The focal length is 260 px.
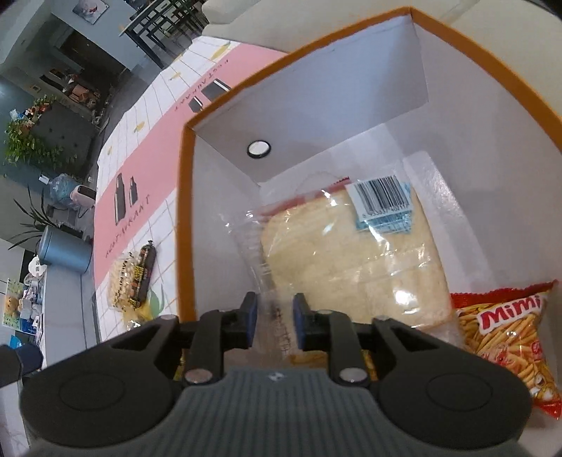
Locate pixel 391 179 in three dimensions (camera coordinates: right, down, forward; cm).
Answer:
(7.6, -4.0, 16.2)

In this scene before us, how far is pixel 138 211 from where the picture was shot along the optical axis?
1.382ft

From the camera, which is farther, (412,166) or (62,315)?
(62,315)

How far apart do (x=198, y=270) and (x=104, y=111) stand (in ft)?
16.331

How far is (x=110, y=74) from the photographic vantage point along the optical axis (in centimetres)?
363.2

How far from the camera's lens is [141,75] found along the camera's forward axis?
9.808ft

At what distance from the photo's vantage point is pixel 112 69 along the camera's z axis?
3558 mm

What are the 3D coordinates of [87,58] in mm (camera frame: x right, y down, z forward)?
(-3656, -3460, 3110)

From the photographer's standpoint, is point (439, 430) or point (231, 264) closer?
point (439, 430)

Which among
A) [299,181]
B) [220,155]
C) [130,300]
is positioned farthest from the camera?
[130,300]

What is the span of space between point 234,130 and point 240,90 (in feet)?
0.132

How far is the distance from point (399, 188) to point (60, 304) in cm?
195.4

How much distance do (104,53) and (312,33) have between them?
5.338 meters

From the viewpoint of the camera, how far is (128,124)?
699 mm

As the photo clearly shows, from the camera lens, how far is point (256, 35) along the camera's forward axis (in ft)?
1.523

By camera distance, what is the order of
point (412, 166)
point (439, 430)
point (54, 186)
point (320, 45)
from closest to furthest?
point (439, 430) → point (320, 45) → point (412, 166) → point (54, 186)

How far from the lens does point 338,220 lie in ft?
0.544

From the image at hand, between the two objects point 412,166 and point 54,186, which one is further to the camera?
point 54,186

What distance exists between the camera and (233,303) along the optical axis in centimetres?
15.8

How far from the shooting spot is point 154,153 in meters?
0.474

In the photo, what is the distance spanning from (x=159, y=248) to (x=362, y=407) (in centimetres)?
35.6

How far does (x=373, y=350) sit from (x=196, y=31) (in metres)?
3.828

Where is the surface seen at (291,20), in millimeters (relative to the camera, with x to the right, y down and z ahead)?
(27, -462, 413)
